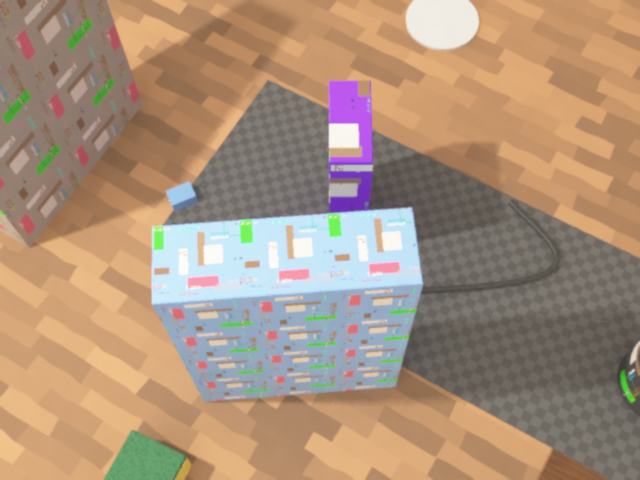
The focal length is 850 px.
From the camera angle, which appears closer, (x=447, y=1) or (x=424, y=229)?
(x=424, y=229)

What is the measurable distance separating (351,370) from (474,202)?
0.833 ft

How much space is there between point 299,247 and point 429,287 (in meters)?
0.30

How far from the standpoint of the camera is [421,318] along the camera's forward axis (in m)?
0.85

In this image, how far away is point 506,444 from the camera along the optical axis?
0.80 m

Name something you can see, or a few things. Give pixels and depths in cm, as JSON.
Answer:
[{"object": "coaster", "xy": [442, 23], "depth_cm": 100.1}, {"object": "box", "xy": [350, 146], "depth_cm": 72.4}]

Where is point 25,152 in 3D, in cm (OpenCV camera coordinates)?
(-27.7, -8.2, 80.2)

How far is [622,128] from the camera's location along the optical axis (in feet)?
3.09

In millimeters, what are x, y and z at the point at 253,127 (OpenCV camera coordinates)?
(-74, -125, 947)

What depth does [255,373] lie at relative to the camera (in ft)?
2.44

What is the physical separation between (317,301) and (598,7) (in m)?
0.62

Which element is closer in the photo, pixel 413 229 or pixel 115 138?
pixel 413 229

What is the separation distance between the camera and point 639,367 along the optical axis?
757 mm

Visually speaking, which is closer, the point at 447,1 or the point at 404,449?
the point at 404,449

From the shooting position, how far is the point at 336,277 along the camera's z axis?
0.58m

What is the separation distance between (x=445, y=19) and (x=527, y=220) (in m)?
0.27

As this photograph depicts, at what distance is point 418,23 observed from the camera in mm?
1002

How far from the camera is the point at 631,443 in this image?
79.7cm
